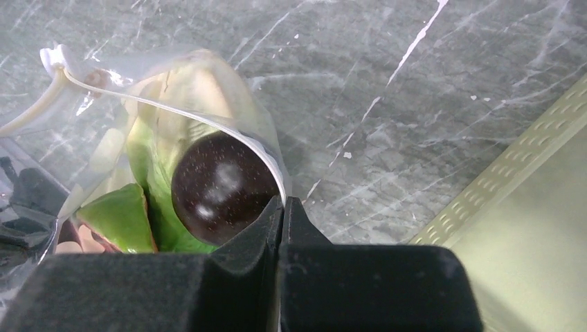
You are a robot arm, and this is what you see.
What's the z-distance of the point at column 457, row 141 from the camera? 27.1 centimetres
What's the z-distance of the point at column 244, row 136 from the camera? 14.6 centimetres
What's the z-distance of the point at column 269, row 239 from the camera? 8.9 centimetres
